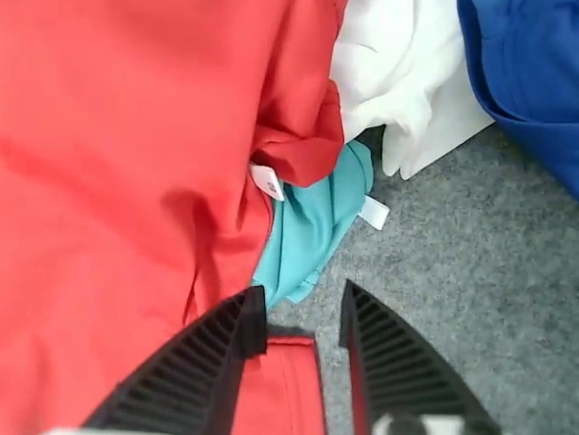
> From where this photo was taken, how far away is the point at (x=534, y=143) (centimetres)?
18.3 cm
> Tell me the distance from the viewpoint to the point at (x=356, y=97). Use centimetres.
18.2 cm
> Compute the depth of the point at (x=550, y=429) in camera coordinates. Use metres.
0.228 m
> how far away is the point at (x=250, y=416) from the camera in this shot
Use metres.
0.229 m
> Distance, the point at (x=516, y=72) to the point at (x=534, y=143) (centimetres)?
3.0 cm
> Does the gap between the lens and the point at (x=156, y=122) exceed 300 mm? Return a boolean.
False
